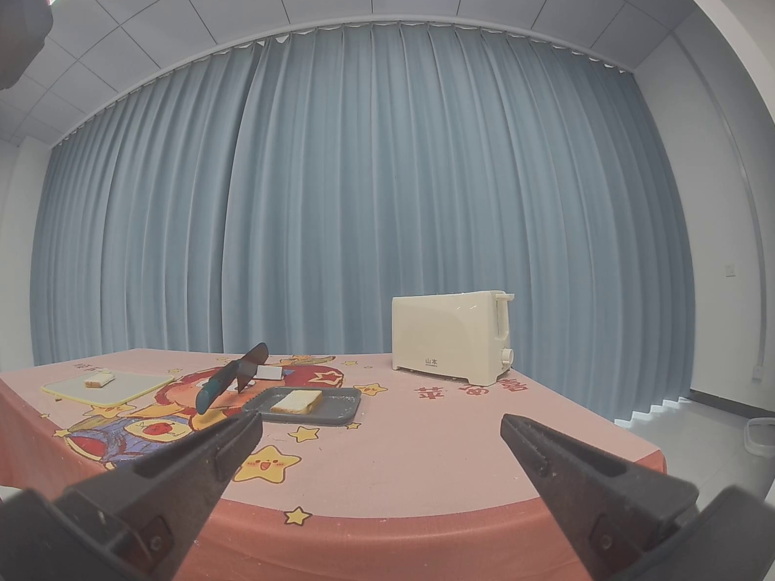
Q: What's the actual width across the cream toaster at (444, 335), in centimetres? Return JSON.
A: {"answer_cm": 15.0}
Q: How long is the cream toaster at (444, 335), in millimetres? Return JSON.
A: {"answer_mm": 234}
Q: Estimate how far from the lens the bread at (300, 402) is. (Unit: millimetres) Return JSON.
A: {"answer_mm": 333}
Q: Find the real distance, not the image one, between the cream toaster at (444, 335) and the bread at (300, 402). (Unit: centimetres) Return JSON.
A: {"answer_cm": 26.7}
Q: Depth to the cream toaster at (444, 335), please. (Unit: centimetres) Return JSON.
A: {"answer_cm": 45.2}
